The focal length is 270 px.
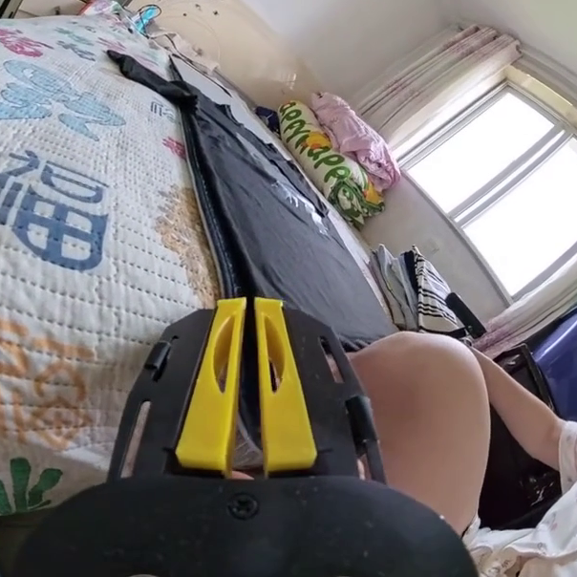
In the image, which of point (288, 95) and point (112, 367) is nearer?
point (112, 367)

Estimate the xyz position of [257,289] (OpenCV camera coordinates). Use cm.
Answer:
(-2.7, 0.1, 23.6)

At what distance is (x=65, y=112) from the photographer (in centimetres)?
17.9

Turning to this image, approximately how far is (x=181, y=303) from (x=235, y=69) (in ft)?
8.830

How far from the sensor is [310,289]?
35.1 centimetres

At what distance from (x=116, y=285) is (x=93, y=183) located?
0.310ft

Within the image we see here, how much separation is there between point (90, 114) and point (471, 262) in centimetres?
208.3

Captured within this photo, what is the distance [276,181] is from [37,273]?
53.2 cm

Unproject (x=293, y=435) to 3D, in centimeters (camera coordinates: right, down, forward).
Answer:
(0.2, 3.9, 6.5)

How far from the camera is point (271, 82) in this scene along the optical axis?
85.51 inches

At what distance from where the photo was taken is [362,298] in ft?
1.886

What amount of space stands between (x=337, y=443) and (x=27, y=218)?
7.15 inches

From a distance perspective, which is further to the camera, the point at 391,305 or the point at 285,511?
the point at 391,305

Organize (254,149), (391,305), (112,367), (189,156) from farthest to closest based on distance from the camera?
(391,305) > (254,149) > (189,156) > (112,367)

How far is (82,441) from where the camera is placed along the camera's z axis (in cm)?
11.4

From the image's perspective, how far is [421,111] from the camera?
2.030m

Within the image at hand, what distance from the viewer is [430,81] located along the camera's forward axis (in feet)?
6.520

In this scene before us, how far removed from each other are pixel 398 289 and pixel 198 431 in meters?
1.083

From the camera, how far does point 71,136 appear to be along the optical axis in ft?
0.550

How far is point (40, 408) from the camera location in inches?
3.55

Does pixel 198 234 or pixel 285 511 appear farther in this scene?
pixel 198 234

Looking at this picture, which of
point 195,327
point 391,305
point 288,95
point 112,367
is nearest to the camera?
point 195,327

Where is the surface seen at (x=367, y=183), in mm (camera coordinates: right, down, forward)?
(598, -770, 1876)
